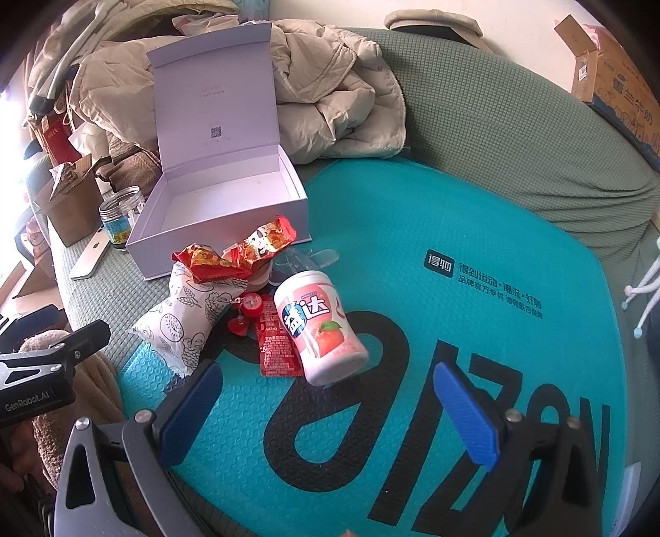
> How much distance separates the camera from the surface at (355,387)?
I'd estimate 20 centimetres.
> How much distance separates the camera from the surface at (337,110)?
I'd estimate 40 centimetres.
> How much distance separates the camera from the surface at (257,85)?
I'd estimate 33 centimetres.
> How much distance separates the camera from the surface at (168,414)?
I'd estimate 6 centimetres.
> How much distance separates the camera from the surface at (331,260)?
I'd estimate 26 centimetres.
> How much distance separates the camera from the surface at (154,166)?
I'd estimate 37 centimetres.
